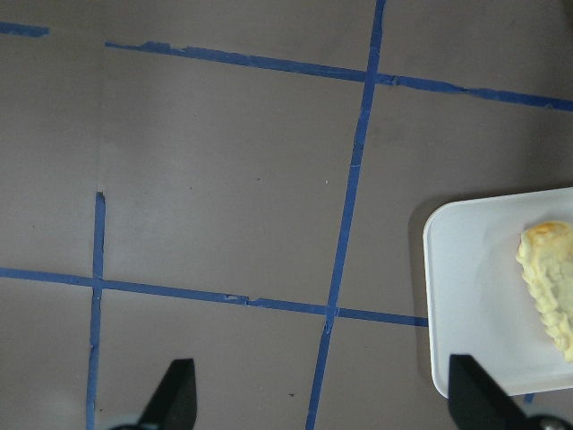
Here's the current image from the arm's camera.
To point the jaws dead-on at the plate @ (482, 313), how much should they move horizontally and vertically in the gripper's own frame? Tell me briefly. It's 19.1 cm to the right and 7.7 cm down.
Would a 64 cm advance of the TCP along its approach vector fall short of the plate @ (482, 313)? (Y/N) N
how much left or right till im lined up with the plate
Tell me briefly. For the plate: 19.1 cm to the right.
